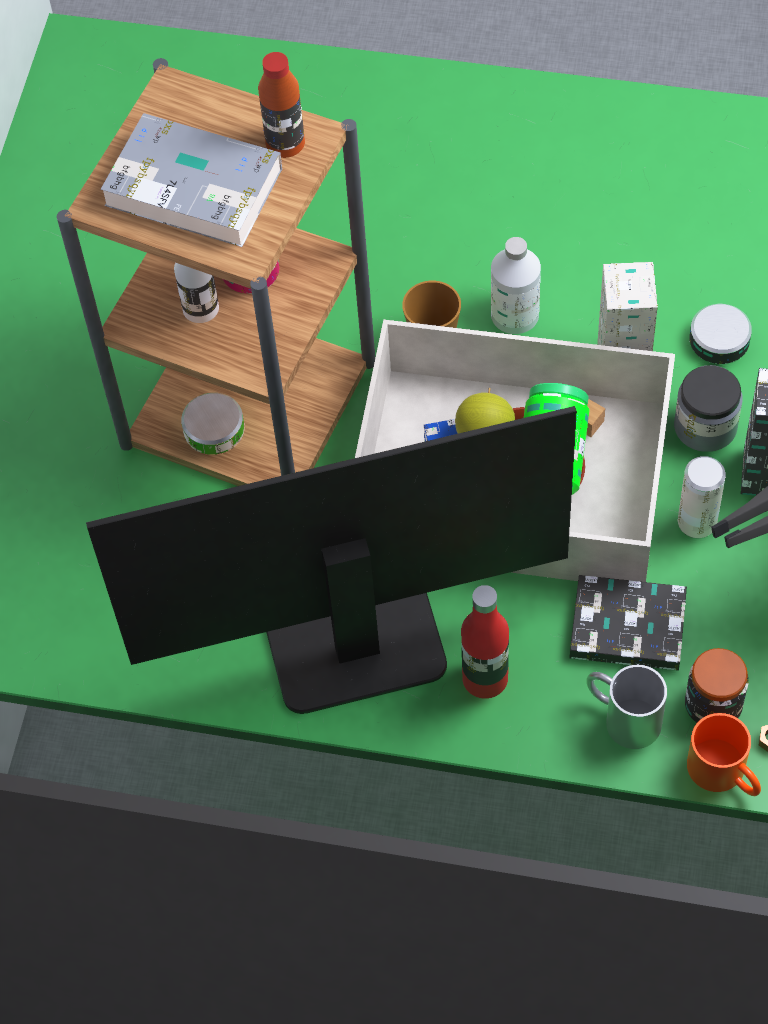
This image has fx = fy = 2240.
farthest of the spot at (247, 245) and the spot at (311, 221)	spot at (311, 221)
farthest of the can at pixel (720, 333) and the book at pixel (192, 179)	can
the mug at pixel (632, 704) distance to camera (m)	2.9
